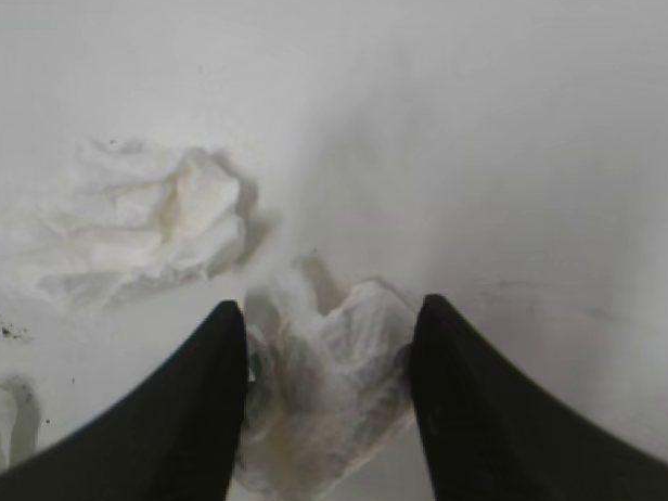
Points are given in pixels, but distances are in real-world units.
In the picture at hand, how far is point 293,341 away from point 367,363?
17 mm

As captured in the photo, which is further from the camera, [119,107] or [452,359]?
[119,107]

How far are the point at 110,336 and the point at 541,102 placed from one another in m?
0.121

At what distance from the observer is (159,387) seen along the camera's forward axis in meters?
0.084

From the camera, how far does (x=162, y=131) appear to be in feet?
0.419

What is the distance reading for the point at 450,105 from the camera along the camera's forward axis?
125 mm

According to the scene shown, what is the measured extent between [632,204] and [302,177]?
8.0cm

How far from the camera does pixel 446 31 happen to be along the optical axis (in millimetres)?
122

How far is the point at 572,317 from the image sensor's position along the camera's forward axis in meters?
0.134

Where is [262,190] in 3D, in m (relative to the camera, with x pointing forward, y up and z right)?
(0.130, 0.015, -0.017)

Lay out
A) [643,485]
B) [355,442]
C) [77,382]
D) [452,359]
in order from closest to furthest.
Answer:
[643,485] → [452,359] → [355,442] → [77,382]

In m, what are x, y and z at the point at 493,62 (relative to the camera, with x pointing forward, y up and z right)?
(0.123, 0.044, 0.037)

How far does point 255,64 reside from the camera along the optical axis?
125 millimetres

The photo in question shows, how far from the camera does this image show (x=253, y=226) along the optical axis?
132 mm

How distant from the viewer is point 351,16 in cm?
12.2

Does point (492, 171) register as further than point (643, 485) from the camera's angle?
Yes

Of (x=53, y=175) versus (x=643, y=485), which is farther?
(x=53, y=175)

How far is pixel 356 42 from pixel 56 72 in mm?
71

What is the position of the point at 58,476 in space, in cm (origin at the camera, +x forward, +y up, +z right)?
(6.2, -2.6, -3.1)

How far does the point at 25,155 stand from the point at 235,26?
0.196 feet

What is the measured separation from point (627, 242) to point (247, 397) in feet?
0.320

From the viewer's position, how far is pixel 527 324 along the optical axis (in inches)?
5.30

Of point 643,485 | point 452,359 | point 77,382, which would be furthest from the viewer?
point 77,382
